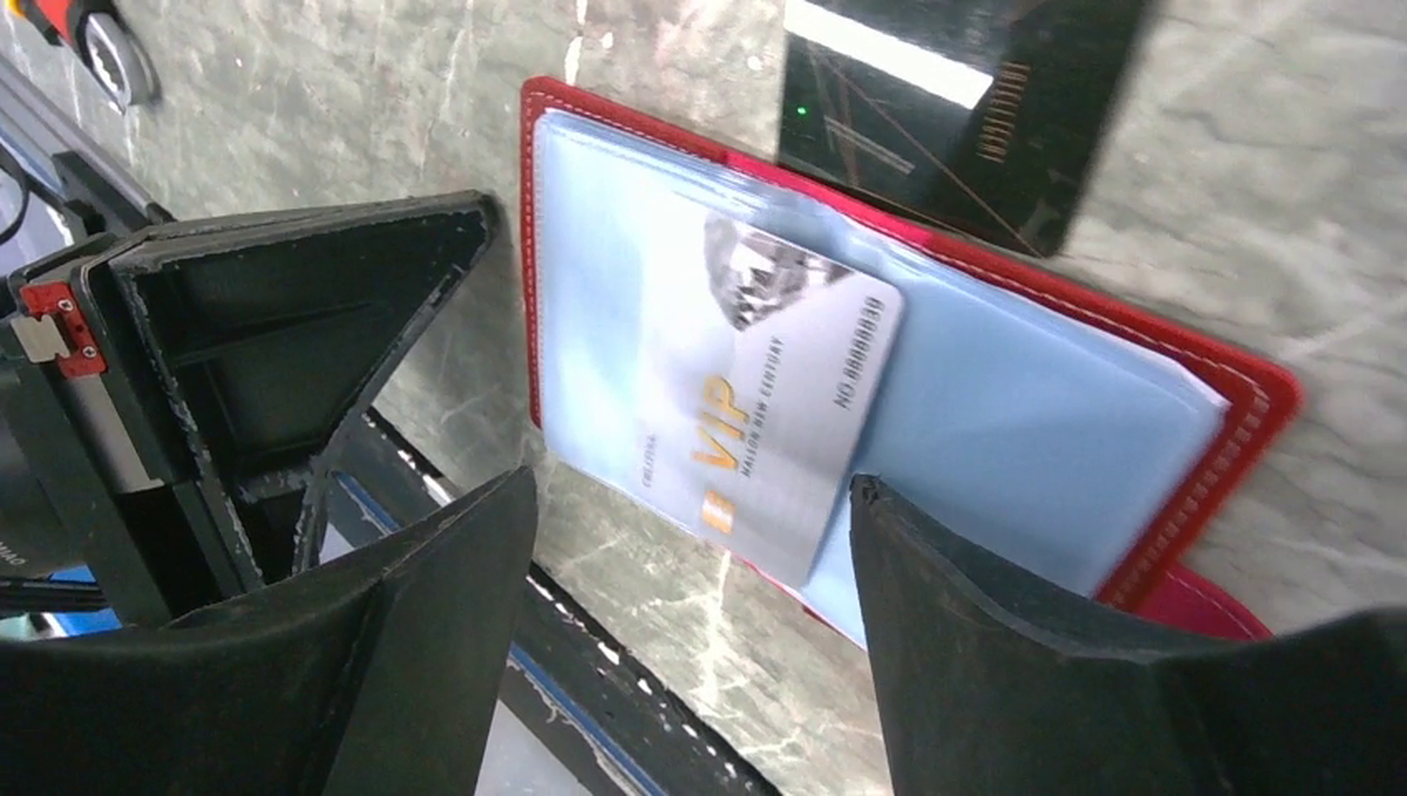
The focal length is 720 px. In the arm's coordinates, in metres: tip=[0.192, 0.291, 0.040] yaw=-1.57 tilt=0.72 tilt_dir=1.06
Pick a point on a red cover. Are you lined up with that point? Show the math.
Red cover: pixel (1258, 385)
Going straight down, the gripper lands at: (744, 442)
Error right in the picture ≈ 0.085 m
Error up in the picture ≈ 0.039 m
Picture right, in the arm's axes = (cos(yaw), sin(yaw)) = (cos(-1.57), sin(-1.57)) = (0.001, -1.000)
Picture up, in the arm's axes = (-sin(yaw), cos(yaw)) = (1.000, 0.001)
Move = error right · picture right + error up · picture up = 0.085 · (0.001, -1.000) + 0.039 · (1.000, 0.001) = (0.039, -0.085) m
New position = tip + move = (0.192, 0.291) + (0.039, -0.085) = (0.231, 0.206) m
Length of the move = √(0.039² + (-0.085)²) = 0.094 m
Lined up (within 0.02 m)? 0.094 ≥ 0.02, so no
